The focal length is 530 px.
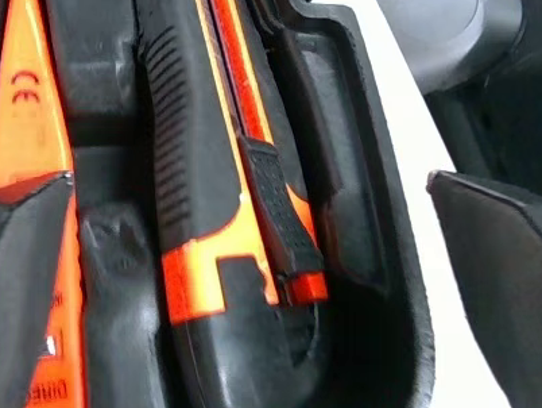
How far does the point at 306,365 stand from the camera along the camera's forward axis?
105mm

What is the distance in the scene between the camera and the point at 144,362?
95mm

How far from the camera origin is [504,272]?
0.280ft

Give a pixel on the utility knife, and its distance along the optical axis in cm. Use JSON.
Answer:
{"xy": [209, 188], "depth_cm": 10.3}

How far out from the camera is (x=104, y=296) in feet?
0.319

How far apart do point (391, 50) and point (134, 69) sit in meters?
0.085

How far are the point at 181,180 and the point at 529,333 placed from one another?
6.3 cm

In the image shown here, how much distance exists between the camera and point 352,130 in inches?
4.97

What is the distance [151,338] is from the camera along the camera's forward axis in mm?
97

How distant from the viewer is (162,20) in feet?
0.382

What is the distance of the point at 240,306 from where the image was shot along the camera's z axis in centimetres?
9.8

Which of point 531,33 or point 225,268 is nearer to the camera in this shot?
point 225,268

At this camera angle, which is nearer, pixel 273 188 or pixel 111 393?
pixel 111 393

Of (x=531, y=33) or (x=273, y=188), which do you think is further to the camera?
(x=531, y=33)

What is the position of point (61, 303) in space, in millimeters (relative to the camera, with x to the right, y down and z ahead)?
(-38, 18, 94)

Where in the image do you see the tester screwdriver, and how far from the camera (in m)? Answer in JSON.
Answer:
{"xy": [27, 146], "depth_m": 0.102}

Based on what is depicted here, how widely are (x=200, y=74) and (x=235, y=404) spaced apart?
0.212 feet

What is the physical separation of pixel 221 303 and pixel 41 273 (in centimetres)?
3.2

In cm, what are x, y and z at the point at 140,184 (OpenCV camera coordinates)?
(-2.9, -0.4, 11.5)
